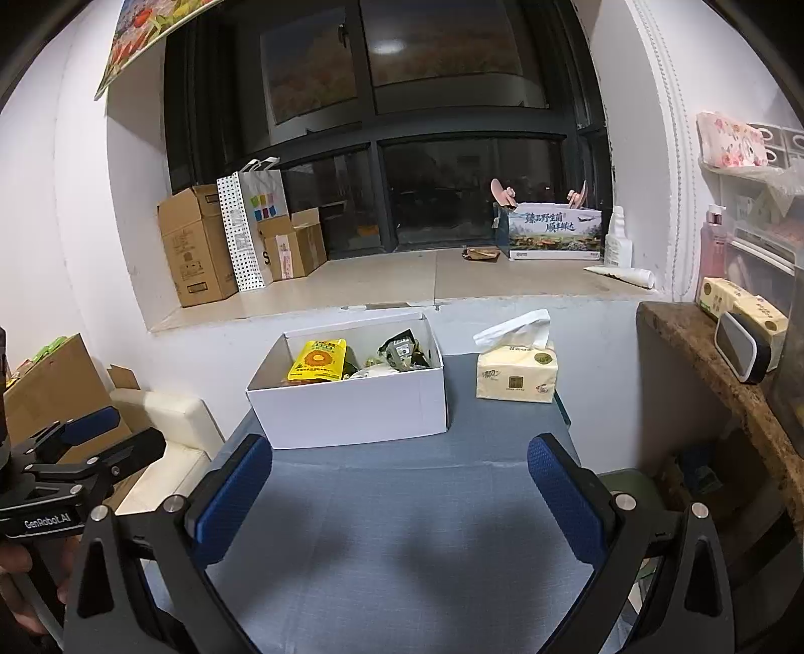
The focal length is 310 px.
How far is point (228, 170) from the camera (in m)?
1.029
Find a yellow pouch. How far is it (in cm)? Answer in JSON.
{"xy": [322, 359], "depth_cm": 50.7}
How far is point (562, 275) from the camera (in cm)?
67.0
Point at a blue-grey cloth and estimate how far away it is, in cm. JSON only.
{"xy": [431, 544], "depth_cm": 29.7}
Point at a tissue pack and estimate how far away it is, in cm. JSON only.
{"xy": [517, 373], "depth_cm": 46.1}
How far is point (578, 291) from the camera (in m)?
0.564
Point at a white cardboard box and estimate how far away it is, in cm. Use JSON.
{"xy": [406, 405], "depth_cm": 42.6}
